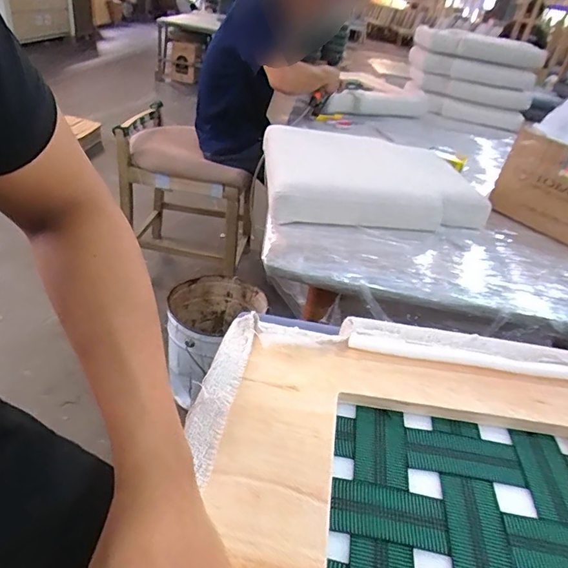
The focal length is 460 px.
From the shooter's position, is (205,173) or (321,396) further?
(205,173)

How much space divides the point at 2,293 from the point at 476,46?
211.4 cm

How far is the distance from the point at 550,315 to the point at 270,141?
79.1 cm

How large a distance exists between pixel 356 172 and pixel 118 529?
3.344 ft

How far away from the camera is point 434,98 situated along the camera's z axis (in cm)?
204.1

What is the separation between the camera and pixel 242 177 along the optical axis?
5.635 ft

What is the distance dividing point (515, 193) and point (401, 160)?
283mm

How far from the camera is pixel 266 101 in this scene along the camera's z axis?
155.6cm

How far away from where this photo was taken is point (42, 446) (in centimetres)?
45.1

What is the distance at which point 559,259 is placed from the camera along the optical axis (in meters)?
0.954

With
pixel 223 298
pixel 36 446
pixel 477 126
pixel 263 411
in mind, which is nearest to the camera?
pixel 263 411

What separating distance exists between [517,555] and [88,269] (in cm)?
38.4

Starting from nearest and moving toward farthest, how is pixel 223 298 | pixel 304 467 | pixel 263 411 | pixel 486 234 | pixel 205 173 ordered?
pixel 304 467 < pixel 263 411 < pixel 486 234 < pixel 223 298 < pixel 205 173

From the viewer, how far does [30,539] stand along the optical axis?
39.3 cm

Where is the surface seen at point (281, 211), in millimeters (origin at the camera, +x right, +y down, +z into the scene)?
(-6, -148, 934)

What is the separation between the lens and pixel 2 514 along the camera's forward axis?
1.266 feet

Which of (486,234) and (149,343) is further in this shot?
(486,234)

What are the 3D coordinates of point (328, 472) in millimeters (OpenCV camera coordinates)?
(35, 148, 359)

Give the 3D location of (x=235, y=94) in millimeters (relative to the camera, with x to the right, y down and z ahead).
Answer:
(-169, -666, 1610)

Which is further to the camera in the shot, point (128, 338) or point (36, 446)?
point (36, 446)

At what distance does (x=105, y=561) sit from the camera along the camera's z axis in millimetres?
240

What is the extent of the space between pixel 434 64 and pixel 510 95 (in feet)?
1.165

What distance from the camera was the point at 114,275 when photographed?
1.156 feet
